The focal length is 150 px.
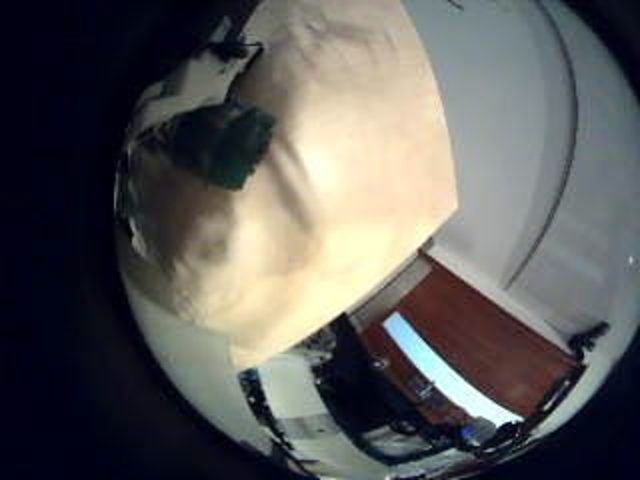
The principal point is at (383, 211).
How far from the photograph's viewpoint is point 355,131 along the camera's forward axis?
7.7 centimetres

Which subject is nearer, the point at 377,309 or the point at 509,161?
the point at 509,161

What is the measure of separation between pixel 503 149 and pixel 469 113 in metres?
0.181

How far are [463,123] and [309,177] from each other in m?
0.638

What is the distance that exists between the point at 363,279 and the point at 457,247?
46.71 inches

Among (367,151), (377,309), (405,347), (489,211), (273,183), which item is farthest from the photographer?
(377,309)

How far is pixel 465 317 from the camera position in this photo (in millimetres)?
937

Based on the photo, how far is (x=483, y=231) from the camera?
0.772 m

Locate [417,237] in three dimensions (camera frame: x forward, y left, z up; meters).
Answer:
(0.146, -0.032, -0.025)

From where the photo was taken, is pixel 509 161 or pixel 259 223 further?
pixel 509 161

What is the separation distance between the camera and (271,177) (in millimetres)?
62

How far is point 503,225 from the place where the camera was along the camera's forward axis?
62.0 cm

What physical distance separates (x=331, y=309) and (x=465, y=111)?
0.670 m

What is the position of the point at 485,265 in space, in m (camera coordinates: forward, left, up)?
(0.925, -0.732, -0.389)

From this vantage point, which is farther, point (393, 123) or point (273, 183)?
point (393, 123)

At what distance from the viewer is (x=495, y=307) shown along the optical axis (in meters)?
0.855

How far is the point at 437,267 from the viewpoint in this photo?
1.339 metres

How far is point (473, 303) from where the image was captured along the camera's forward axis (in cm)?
97.2

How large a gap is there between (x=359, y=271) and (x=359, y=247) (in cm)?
2.5

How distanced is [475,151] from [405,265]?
123.6 cm

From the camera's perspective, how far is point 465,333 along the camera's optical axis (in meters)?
0.854

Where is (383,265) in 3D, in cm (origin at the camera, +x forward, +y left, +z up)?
(13.2, 0.1, -4.9)

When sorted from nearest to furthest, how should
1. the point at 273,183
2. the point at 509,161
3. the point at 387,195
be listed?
the point at 273,183, the point at 387,195, the point at 509,161
